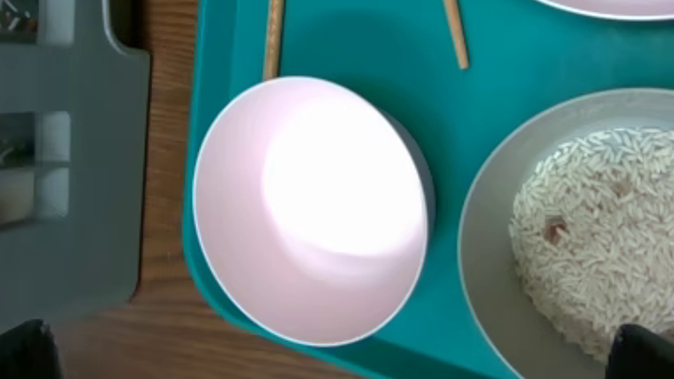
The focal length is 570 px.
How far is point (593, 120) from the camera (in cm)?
21.8
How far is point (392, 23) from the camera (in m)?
0.275
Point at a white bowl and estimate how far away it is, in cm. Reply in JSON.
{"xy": [313, 189], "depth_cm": 29.2}
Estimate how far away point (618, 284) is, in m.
0.227
